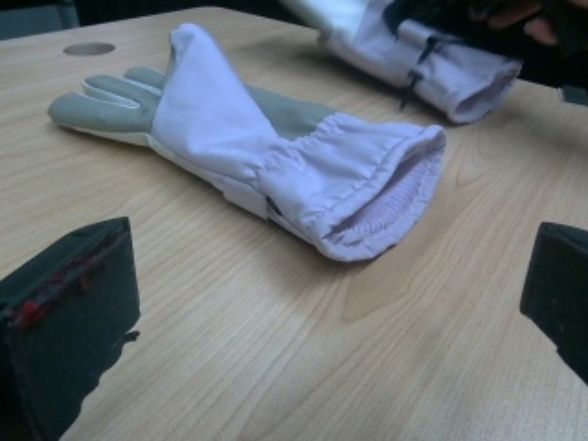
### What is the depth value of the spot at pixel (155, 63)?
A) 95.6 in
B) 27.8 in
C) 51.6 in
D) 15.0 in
D) 15.0 in

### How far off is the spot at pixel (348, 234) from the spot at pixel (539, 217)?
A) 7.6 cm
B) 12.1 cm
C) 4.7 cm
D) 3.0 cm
B) 12.1 cm

